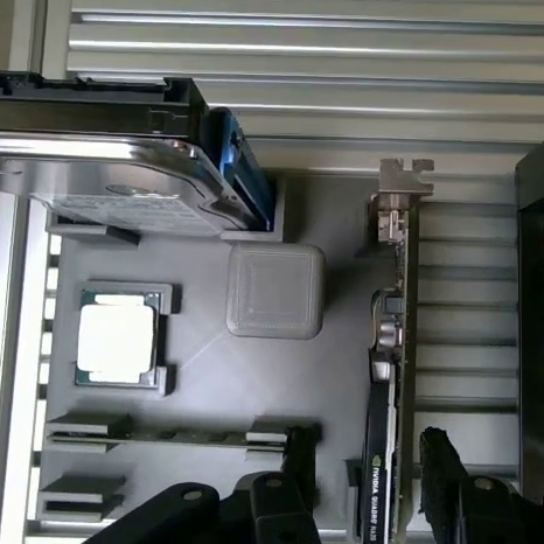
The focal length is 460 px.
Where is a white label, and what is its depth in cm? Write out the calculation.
Pixel: (136, 214)
Edge pixels: (49, 208), (206, 218)
Apparent size = √((206 - 49)² + (218 - 208)²) = 157 px
Physical size ≈ 7.3 cm
Distance from the camera = focal length · physical size / apparent size = 460 · 7.3 / 157 = 21.4 cm
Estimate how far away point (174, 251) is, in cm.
27.9
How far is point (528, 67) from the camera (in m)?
0.296
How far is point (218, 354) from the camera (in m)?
0.274
